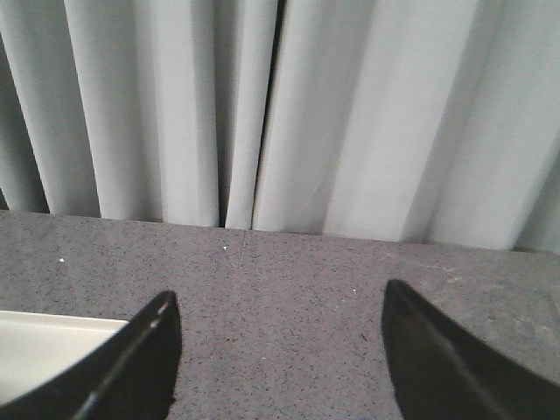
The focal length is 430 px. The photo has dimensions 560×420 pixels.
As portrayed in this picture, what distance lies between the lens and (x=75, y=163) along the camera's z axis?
673 mm

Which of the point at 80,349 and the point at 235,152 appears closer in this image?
the point at 80,349

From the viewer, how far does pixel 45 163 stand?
2.119 ft

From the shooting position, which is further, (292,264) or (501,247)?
(501,247)

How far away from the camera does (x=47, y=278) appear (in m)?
0.572

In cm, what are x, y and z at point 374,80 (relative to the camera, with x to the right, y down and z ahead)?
(12.9, -16.0, 57.6)

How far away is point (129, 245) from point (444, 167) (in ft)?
1.567

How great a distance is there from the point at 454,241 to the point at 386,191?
0.552ft

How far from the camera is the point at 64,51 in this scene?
0.573m

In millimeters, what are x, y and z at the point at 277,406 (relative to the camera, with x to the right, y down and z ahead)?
(1, 212, 445)

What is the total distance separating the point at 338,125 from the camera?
0.618 meters

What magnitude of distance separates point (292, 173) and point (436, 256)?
25.3cm

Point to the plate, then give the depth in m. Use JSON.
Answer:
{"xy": [44, 346], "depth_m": 0.483}

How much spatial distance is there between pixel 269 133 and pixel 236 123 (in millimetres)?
46

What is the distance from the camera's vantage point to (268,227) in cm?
68.6

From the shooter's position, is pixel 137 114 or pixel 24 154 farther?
pixel 24 154

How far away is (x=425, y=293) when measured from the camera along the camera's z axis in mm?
592

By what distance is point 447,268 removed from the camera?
0.639 meters
